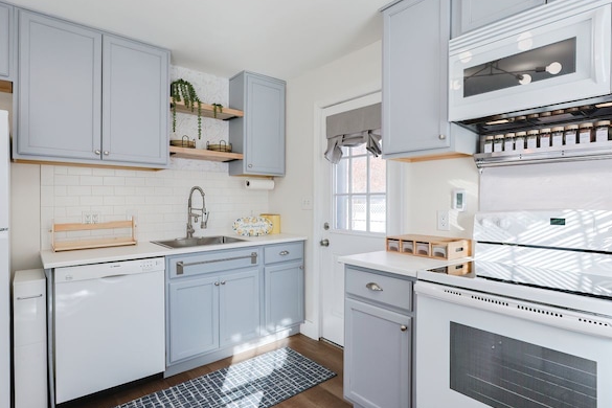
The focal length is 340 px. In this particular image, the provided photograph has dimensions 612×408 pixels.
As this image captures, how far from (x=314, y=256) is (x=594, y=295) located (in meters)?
2.23

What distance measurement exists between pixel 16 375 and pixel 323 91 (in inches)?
117

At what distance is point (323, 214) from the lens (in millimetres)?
3202

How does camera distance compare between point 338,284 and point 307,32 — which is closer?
point 307,32

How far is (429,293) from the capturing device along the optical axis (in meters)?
1.57

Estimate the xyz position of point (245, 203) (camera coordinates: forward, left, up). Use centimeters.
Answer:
(363, 65, 0)

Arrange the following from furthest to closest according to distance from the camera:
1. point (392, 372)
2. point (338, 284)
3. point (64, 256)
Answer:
point (338, 284) → point (64, 256) → point (392, 372)

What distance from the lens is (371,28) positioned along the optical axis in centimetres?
248

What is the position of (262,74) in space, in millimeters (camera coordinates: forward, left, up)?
(3383, 434, 1269)

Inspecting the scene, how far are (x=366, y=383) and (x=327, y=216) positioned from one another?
1.54m

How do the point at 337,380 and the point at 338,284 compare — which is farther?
the point at 338,284

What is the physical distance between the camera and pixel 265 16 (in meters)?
2.33

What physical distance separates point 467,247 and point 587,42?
1.11m

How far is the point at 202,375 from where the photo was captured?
2.55m

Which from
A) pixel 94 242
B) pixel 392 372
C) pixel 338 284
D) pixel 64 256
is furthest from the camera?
pixel 338 284

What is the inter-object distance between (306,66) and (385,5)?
1.12 meters

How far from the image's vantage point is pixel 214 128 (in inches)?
135

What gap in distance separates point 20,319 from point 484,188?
2.79 m

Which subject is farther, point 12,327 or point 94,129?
point 94,129

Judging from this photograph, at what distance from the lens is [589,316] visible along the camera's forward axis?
1.12 meters

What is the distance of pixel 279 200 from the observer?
3650 millimetres

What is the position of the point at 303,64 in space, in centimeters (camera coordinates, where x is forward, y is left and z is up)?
(314, 2, 127)

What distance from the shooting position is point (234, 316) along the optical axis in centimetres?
283
